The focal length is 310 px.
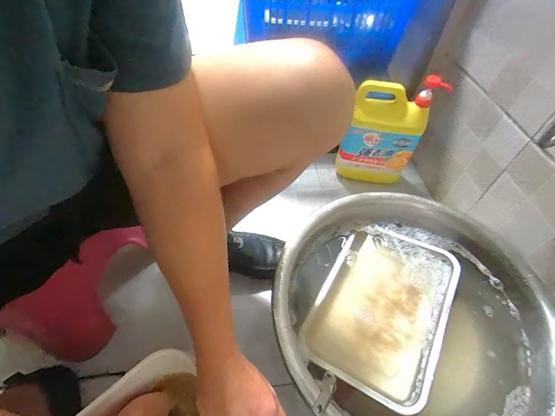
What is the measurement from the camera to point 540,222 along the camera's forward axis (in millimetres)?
596

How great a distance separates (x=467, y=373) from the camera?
0.521 metres

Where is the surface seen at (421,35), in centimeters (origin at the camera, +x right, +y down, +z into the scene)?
(38.8, -46.4, 82.9)

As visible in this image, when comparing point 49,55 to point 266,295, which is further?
point 266,295

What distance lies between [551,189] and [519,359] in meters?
0.306

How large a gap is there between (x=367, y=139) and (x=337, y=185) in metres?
0.157

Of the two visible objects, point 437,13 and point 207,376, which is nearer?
point 207,376

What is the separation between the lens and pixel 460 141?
0.711m

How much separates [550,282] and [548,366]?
13.5cm

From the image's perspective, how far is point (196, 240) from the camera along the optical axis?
32.9cm

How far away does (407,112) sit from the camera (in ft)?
2.326

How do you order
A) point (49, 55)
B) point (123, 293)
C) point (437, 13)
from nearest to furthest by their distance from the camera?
point (49, 55)
point (123, 293)
point (437, 13)

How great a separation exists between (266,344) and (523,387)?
422 millimetres

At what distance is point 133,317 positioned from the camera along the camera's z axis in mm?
605

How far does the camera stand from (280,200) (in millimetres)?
827

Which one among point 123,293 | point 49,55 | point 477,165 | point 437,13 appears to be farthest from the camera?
point 437,13

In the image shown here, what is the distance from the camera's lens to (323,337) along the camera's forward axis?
540mm

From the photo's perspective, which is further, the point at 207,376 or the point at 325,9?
the point at 325,9

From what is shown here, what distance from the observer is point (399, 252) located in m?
0.619

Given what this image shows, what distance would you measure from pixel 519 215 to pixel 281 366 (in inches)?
22.44

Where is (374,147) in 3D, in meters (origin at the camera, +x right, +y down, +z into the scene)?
(0.239, -0.148, 0.755)

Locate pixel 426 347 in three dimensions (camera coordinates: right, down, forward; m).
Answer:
(0.246, 0.231, 0.506)

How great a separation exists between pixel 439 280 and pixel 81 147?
0.600 metres
